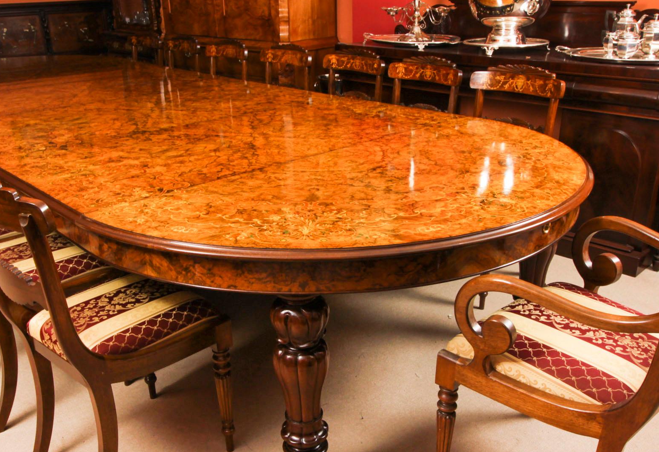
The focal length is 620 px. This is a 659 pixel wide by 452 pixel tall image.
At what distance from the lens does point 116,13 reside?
599cm

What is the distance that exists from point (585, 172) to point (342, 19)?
3258 millimetres

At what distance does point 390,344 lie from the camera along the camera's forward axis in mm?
2329

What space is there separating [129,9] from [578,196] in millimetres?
5345

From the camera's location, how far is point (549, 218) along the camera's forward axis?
1412 millimetres

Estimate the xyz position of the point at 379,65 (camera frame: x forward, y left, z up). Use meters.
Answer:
(2.81, -0.22, 0.70)

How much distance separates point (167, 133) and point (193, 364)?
2.71ft

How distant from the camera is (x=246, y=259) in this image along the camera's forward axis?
1.24 meters

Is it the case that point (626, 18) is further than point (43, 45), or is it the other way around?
point (43, 45)

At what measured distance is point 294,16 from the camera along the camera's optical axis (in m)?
4.32

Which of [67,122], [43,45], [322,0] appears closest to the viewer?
[67,122]

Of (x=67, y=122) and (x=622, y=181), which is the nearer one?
(x=67, y=122)

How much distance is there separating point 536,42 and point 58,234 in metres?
2.50

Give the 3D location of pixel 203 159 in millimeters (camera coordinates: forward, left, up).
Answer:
(1859, 378, 197)

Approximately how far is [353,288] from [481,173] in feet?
1.97

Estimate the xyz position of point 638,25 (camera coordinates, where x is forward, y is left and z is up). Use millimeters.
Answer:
(2929, -1378, 891)

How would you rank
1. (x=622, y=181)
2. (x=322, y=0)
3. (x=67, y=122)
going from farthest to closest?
(x=322, y=0) > (x=622, y=181) > (x=67, y=122)

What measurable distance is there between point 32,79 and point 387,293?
7.63 ft

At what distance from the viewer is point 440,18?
3.77 meters

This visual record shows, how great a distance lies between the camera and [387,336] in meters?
2.38

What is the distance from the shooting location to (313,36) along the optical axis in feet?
14.8

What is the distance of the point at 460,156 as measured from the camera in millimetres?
1832

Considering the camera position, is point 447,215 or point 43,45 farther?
point 43,45
